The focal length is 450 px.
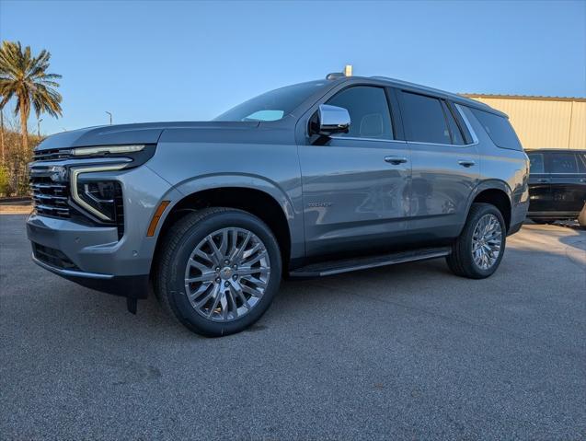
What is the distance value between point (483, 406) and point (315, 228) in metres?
1.66

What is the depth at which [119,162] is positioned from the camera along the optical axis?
8.66 ft

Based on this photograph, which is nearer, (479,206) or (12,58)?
(479,206)

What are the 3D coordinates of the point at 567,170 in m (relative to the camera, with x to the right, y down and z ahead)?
(5.81, -1.05, 9.49)

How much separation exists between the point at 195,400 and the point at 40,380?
857mm

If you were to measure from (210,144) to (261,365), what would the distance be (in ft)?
4.64

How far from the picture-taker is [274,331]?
124 inches

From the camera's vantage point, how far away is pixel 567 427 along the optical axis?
6.72 ft

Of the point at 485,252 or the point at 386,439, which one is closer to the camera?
the point at 386,439

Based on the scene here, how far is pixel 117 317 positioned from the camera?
131 inches

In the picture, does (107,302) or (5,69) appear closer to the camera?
(107,302)

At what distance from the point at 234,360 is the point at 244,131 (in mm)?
1506

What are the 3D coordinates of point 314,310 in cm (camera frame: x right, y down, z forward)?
(17, 73, 362)

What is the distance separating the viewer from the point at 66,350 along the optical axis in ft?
9.01

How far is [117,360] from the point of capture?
2625 mm

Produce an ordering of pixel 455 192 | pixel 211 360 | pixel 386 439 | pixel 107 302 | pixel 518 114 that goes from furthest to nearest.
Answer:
pixel 518 114
pixel 455 192
pixel 107 302
pixel 211 360
pixel 386 439

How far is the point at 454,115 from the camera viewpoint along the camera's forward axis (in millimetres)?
4711

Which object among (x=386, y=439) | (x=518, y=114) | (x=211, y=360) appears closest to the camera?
(x=386, y=439)

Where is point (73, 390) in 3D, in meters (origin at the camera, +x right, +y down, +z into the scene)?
(-1.11, 0.86, 2.26)

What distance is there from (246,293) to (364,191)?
1.28 metres

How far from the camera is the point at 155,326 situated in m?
3.16

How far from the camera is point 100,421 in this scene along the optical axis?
2006mm

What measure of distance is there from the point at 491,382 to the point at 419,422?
65cm
